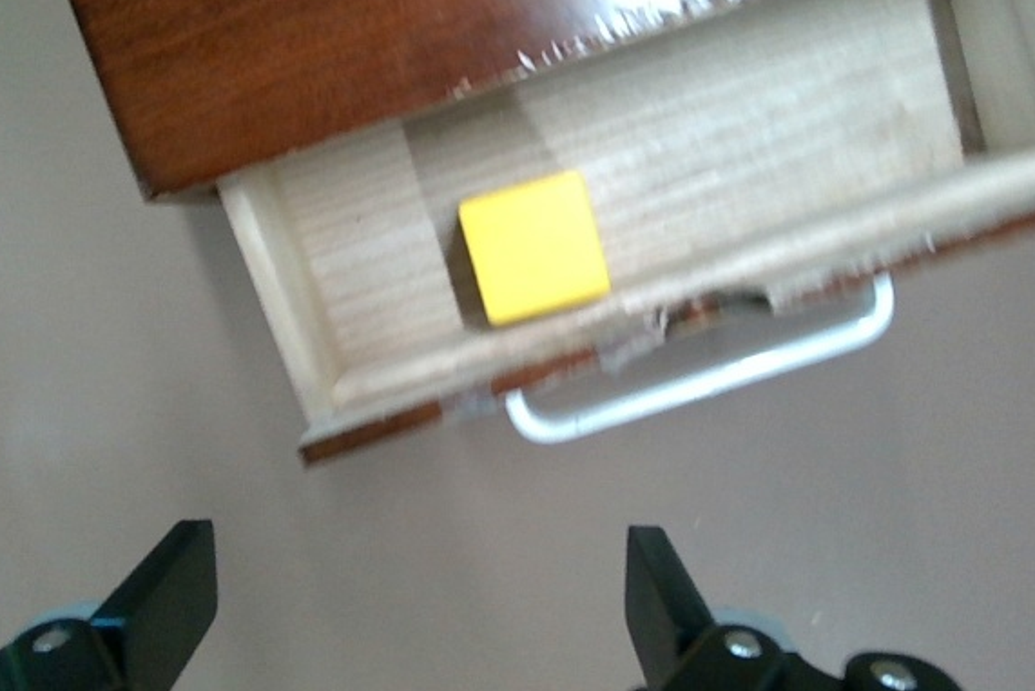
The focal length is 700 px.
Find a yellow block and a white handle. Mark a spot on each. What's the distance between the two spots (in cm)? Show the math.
Yellow block: pixel (532, 231), depth ≈ 26.9 cm
White handle: pixel (834, 340), depth ≈ 29.0 cm
Difference across the image ≈ 13.5 cm
Depth difference = 29.0 - 26.9 = 2.1 cm
Distance = √(difference across the image² + depth difference²) = √(13.5² + 2.1²) = 13.7 cm
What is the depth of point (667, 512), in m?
0.45
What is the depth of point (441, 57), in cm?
22.5
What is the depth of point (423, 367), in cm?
28.8
